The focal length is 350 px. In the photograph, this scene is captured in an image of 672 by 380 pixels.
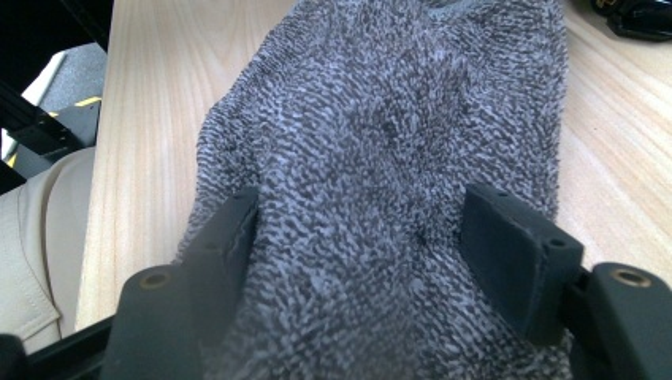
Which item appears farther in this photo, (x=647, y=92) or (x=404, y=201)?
(x=647, y=92)

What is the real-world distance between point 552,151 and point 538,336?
0.05 meters

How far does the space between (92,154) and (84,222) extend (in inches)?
2.36

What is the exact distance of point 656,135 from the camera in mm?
117

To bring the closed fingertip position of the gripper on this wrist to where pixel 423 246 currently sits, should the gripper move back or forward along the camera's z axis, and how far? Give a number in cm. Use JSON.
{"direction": "back", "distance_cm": 2.2}

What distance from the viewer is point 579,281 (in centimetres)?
6.5

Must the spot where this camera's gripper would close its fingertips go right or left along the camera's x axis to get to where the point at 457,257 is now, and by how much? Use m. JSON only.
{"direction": "right", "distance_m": 0.023}

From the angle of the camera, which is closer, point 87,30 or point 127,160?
point 127,160

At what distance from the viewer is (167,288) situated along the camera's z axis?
5.9cm

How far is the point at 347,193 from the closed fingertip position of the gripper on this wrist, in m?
0.03

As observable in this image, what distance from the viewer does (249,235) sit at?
0.08 m

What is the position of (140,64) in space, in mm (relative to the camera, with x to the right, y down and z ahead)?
(-114, -73, 199)

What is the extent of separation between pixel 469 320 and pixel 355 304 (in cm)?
2.7

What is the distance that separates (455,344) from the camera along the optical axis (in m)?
0.08

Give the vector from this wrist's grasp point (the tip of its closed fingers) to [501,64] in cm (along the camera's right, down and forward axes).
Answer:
(4.9, -5.0, 0.6)

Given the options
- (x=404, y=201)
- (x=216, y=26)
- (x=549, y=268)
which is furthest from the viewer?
(x=216, y=26)

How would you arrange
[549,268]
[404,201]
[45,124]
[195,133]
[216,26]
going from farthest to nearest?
1. [45,124]
2. [216,26]
3. [195,133]
4. [404,201]
5. [549,268]

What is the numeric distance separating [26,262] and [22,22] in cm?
129.6

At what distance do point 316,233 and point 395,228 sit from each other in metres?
0.02

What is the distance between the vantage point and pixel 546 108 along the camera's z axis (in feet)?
0.33

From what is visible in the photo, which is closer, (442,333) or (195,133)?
(442,333)

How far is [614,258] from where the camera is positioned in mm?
100

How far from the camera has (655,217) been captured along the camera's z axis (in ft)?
0.34

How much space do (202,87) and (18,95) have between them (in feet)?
4.02

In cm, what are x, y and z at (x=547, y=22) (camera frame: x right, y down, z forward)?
(7.3, -5.8, 11.8)

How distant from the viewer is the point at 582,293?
62mm

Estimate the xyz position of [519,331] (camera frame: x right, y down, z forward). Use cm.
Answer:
(3.8, 2.9, 7.1)
